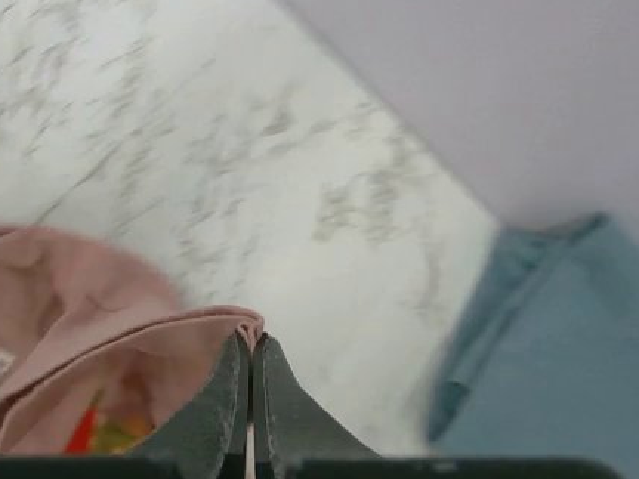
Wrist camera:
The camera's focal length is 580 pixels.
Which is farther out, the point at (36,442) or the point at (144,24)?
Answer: It would be the point at (144,24).
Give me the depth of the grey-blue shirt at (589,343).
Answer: Maybe 17.4 inches.
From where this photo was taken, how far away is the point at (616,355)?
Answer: About 17.4 inches.
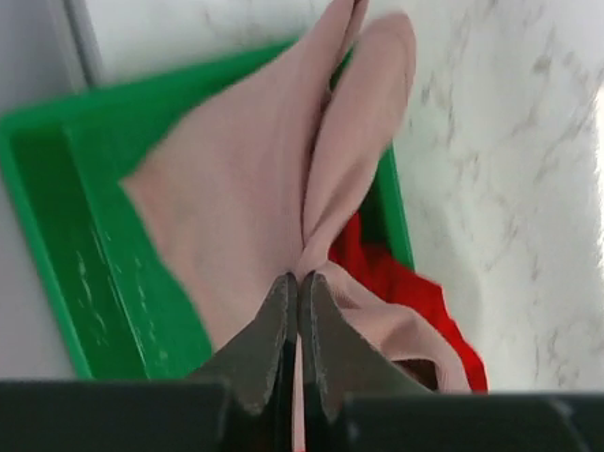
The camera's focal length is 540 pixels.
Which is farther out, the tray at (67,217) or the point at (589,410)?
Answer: It would be the tray at (67,217).
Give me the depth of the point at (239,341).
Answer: Maybe 3.7 inches.
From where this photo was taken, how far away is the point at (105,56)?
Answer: About 14.8 inches.
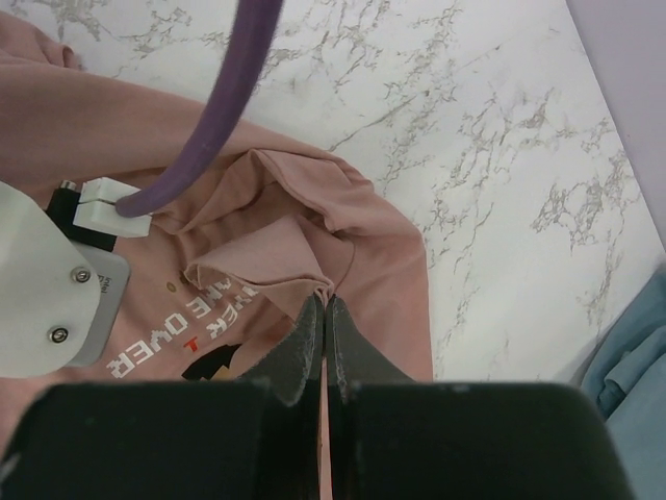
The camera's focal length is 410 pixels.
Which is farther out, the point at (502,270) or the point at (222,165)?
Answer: It would be the point at (502,270).
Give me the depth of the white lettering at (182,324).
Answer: Maybe 10.5 inches.
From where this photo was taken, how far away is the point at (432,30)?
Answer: About 12.6 inches.
